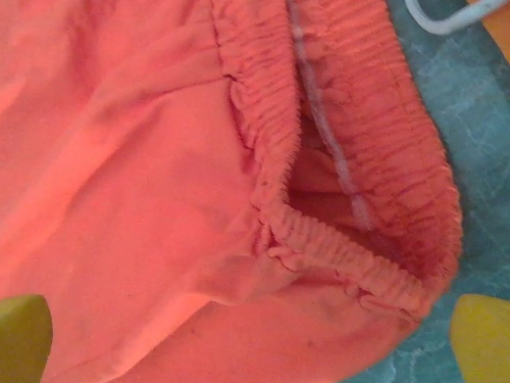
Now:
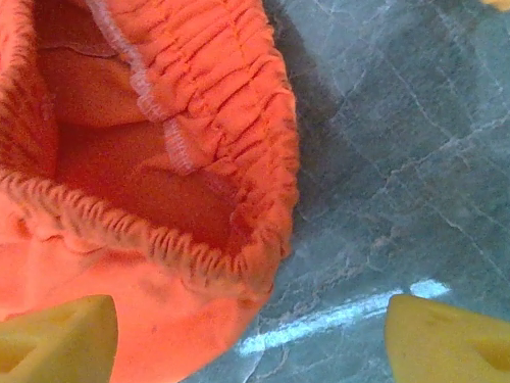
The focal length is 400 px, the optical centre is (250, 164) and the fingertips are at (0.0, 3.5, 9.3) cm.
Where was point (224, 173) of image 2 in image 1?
[395, 235]
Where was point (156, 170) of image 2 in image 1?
[344, 226]
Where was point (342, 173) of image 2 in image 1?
[475, 250]
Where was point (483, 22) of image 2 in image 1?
out of view
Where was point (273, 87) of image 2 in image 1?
[445, 185]
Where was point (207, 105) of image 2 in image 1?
[390, 190]
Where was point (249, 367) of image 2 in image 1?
out of view
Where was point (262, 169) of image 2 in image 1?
[432, 234]
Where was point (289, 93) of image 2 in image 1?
[455, 191]
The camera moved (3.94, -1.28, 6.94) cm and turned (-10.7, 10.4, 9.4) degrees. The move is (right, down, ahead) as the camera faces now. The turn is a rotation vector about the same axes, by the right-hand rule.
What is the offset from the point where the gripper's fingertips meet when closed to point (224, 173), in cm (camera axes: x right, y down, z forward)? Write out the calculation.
In image 1: (395, 235)
Lens distortion: small
Corrected for the turn = (395, 235) rotated by (10.7, -10.4, -9.4) degrees = (319, 141)
Shift in x = 319 - 224 = 95 px
Pixels from centre = 319 - 250 = 69 px
Depth = (focal length · move right - pixels from centre · move ahead) / shift = (400 · 3.94 - 69 · 6.94) / 95 = (1576 - 478.86) / 95 = 1097.14 / 95 = 11.5 cm
Right of the camera = (x - centre x) · depth / focal length = (224 - 250) · 11.5 / 400 = -0.7 cm
Down from the camera = (y - centre y) · depth / focal length = (173 - 164) · 11.5 / 400 = 0.3 cm
Offset = (right, down, depth) - fingertips = (-0.7, 0.3, 11.5) - (0.0, 3.5, 9.3) = (-0.7, -3.2, 2.2) cm
Between the fingers? no
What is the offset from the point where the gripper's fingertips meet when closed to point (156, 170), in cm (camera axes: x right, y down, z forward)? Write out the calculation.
In image 1: (344, 226)
Lens distortion: small
Corrected for the turn = (344, 226) rotated by (10.7, -10.4, -9.4) degrees = (272, 141)
Shift in x = 272 - 156 = 116 px
Pixels from centre = 272 - 250 = 22 px
Depth = (focal length · move right - pixels from centre · move ahead) / shift = (400 · 3.94 - 22 · 6.94) / 116 = (1576 - 152.68) / 116 = 1423.32 / 116 = 12.3 cm
Right of the camera = (x - centre x) · depth / focal length = (156 - 250) · 12.3 / 400 = -2.9 cm
Down from the camera = (y - centre y) · depth / focal length = (170 - 164) · 12.3 / 400 = 0.2 cm
Offset = (right, down, depth) - fingertips = (-2.9, 0.2, 12.3) - (0.0, 3.5, 9.3) = (-2.9, -3.3, 3.0) cm
Between the fingers? no
